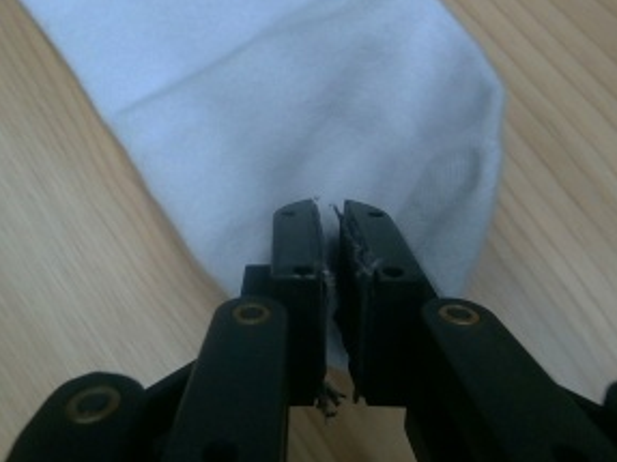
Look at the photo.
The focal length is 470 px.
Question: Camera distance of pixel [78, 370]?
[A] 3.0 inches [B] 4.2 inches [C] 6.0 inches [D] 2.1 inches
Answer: B

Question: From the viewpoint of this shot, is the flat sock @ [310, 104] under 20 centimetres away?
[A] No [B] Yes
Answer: B

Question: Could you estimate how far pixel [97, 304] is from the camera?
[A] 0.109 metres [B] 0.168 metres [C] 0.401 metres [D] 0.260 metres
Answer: A

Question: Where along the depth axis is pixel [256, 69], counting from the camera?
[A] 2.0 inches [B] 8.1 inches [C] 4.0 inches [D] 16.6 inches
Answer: C

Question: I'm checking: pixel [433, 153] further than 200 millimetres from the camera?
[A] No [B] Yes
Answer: A

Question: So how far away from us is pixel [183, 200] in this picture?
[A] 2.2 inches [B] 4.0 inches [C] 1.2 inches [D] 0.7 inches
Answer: B

